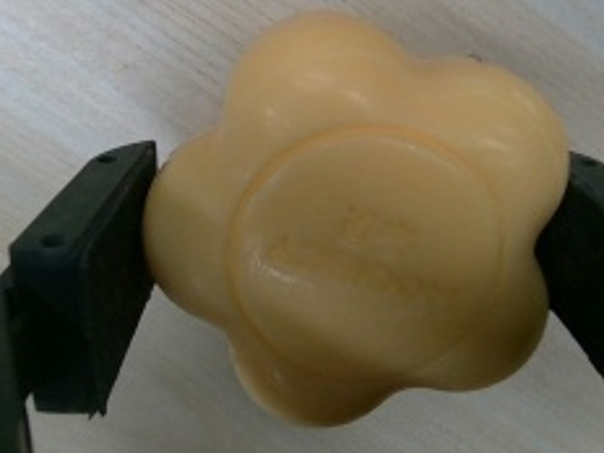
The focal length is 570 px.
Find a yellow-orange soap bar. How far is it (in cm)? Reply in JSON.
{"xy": [350, 209], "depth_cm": 7.3}
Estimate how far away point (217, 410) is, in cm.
14.7
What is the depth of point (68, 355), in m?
0.070
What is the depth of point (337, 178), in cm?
7.2
